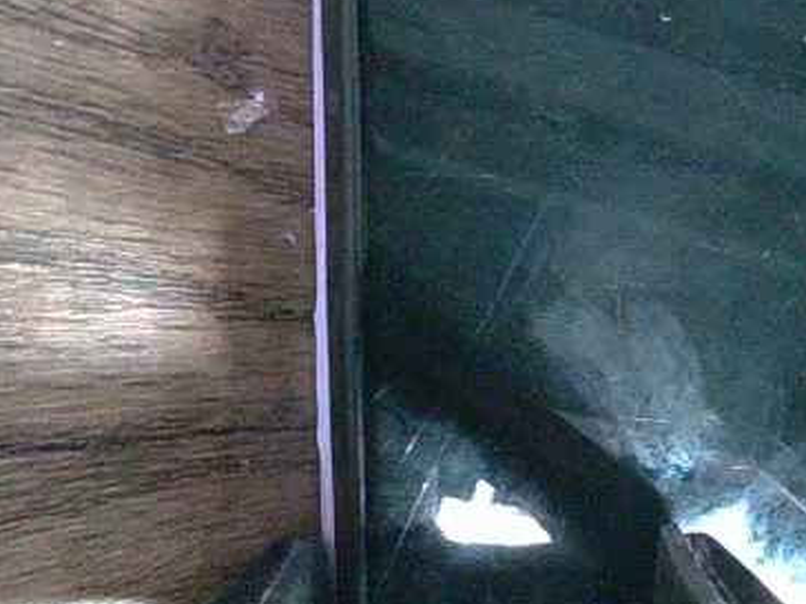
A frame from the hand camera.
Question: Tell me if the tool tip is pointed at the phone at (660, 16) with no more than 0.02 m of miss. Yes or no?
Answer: No

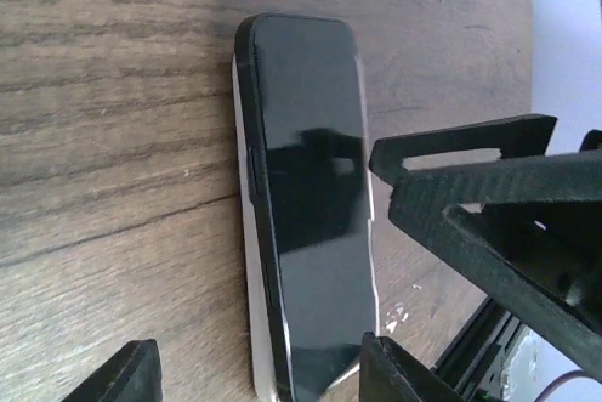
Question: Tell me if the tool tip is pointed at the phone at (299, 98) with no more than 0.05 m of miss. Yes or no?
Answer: Yes

